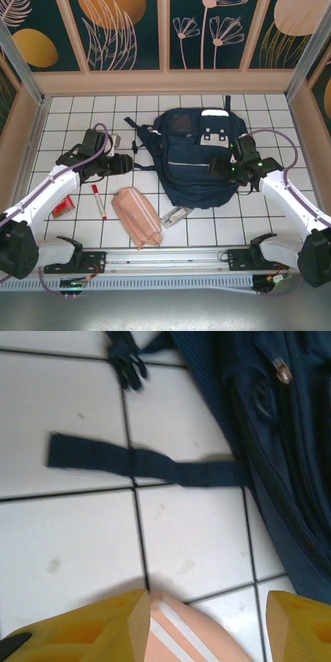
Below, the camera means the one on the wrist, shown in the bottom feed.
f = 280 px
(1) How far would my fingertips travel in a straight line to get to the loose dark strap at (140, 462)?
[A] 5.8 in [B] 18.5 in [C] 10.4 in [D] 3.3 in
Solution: A
